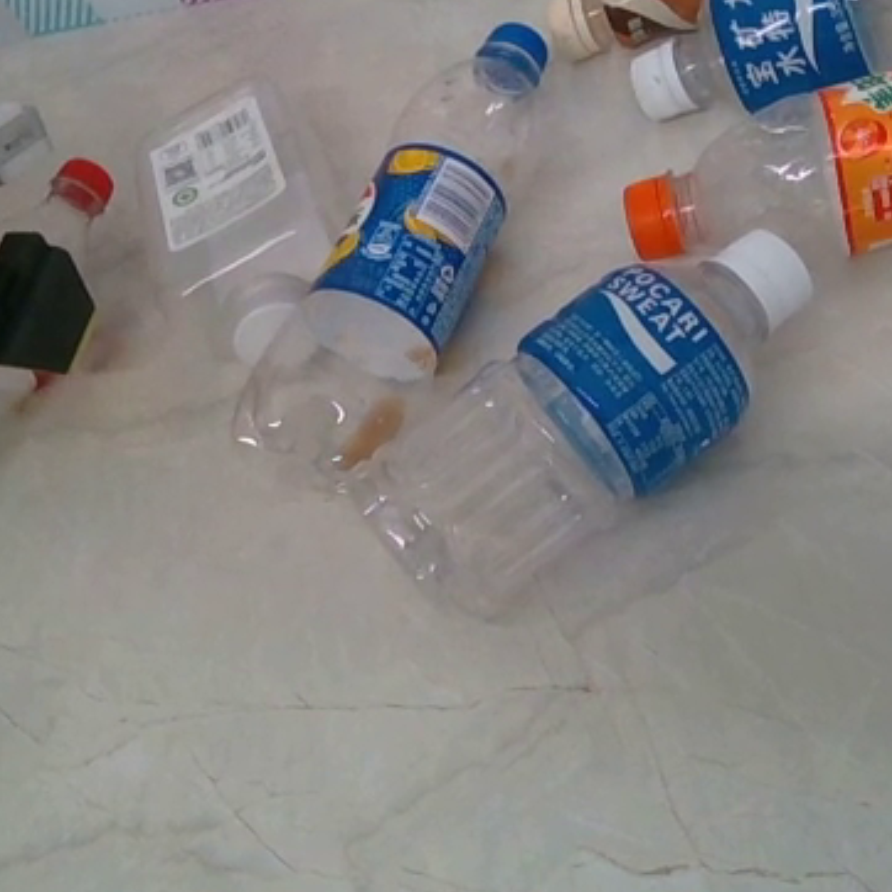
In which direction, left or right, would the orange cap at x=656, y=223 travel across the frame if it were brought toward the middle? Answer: Left.
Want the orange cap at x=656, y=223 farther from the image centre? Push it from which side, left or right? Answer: Left.
